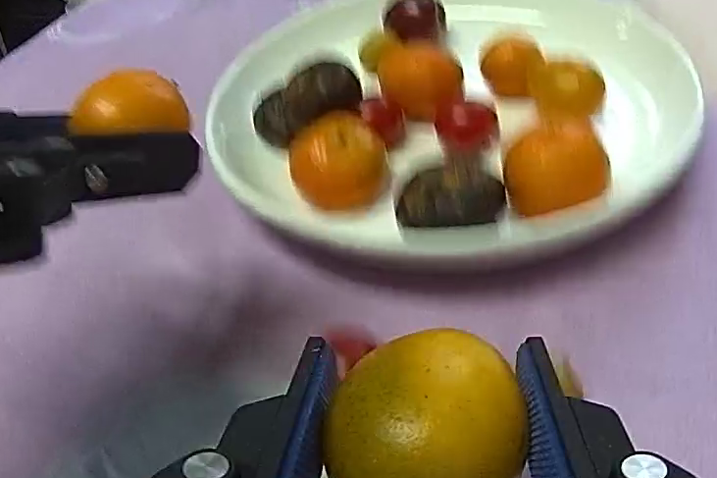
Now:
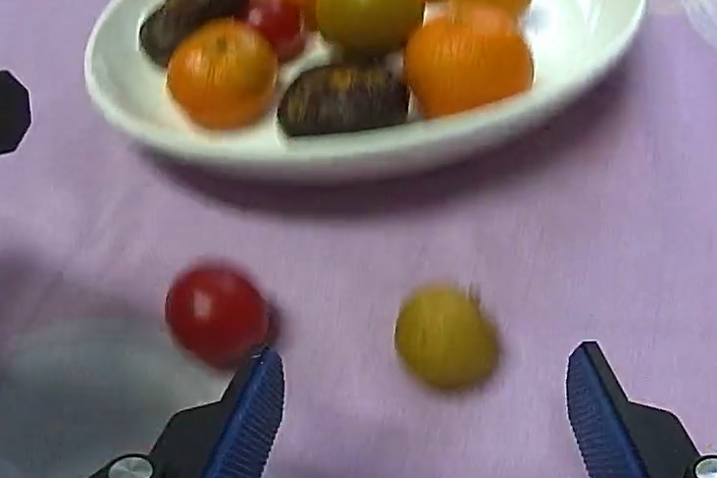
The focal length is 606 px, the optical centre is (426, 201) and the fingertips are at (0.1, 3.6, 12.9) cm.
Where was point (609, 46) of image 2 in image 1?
[673, 151]
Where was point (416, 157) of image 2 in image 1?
[518, 250]
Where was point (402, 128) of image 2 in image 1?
[504, 224]
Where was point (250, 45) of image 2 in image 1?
[366, 139]
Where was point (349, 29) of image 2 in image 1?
[452, 131]
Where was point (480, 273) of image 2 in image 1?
[567, 346]
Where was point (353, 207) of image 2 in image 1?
[457, 286]
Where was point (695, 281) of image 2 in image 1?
out of view
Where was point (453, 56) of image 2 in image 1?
[548, 163]
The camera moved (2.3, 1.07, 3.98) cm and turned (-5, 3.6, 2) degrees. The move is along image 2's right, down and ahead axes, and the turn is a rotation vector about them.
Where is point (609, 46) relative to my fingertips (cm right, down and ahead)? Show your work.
In image 1: (673, 151)
Lens distortion: too large to triangulate
Depth by eye ≈ 20.1 cm
Right of the camera ≈ 6.4 cm
Down from the camera ≈ -5.4 cm
Offset = (right, down, depth) − fingertips = (6.4, -5.4, 20.1) − (0.1, 3.6, 12.9) = (6.3, -9.0, 7.2) cm
Between the fingers? no
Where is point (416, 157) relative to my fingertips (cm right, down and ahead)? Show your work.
In image 1: (518, 250)
Lens distortion: small
With the camera's turn undone = (518, 250) rotated by (5, -3.6, -2) degrees = (480, 194)
Parallax in x = 480 − 416 = 64 px
Pixels from centre = 480 − 426 = 54 px
Depth = (focal length × move right − pixels from centre × move ahead) ÷ parallax = (606 × 2.3 − 54 × 3.98) ÷ 64 = (1393.8 − 214.92) ÷ 64 = 1178.88 ÷ 64 = 18.4 cm
Right of the camera = (x − centre x) × depth ÷ focal length = (416 − 426) × 18.4 ÷ 606 = -0.3 cm
Down from the camera = (y − centre y) × depth ÷ focal length = (157 − 201) × 18.4 ÷ 606 = -1.3 cm
Offset = (right, down, depth) − fingertips = (-0.3, -1.3, 18.4) − (0.1, 3.6, 12.9) = (-0.4, -4.9, 5.5) cm
Between the fingers? no
